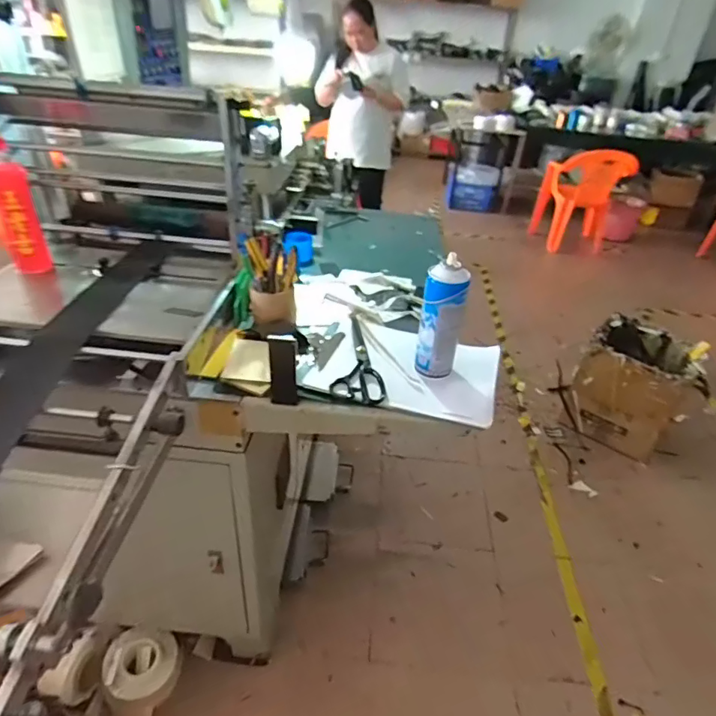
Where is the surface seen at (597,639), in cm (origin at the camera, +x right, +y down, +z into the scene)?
(69.0, 81.3, 142.7)

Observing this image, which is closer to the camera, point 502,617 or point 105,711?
point 105,711

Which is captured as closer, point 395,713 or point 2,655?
point 2,655

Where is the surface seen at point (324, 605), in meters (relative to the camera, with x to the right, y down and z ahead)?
(-0.098, 0.715, 1.434)

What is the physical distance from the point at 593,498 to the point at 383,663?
0.981m

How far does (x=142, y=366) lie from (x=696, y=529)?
1.838 m

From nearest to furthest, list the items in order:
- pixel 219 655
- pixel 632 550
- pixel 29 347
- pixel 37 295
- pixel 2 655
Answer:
pixel 2 655, pixel 29 347, pixel 37 295, pixel 219 655, pixel 632 550

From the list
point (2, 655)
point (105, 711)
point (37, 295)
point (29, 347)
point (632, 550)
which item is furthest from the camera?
point (632, 550)

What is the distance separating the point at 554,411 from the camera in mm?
2197

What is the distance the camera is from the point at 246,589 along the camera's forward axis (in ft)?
3.452

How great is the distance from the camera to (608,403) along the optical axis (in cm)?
197.6

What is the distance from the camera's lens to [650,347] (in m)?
2.081

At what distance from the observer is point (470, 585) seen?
60.29 inches

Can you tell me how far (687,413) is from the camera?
7.136ft

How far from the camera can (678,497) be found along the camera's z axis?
184.4cm

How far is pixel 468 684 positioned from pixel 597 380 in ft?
3.962

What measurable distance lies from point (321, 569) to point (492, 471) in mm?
764

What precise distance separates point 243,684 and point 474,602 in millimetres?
686

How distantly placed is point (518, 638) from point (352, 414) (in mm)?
1050

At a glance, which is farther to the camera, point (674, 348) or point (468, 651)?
point (674, 348)

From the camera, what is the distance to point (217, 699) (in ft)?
4.065

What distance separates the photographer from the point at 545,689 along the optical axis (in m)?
1.286

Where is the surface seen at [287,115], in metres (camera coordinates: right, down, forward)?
(-0.189, -0.652, 1.355)
